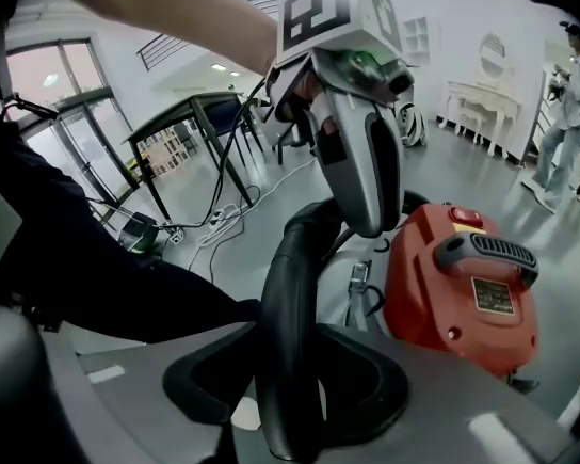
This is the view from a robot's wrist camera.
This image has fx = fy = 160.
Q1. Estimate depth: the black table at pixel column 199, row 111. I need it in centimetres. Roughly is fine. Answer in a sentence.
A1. From the lens, the black table at pixel column 199, row 111 is about 66 centimetres away.

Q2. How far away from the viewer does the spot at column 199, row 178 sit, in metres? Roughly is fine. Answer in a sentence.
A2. The depth of the spot at column 199, row 178 is 1.81 metres.

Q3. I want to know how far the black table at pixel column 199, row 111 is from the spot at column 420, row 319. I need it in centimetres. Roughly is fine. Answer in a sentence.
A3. The actual distance between the black table at pixel column 199, row 111 and the spot at column 420, row 319 is close to 107 centimetres.

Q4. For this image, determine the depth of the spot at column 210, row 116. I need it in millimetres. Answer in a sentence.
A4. The spot at column 210, row 116 is at a depth of 1510 millimetres.

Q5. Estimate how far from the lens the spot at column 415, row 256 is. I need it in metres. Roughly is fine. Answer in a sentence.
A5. The depth of the spot at column 415, row 256 is 0.17 metres.

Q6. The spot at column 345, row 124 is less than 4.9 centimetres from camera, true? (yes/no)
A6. No.

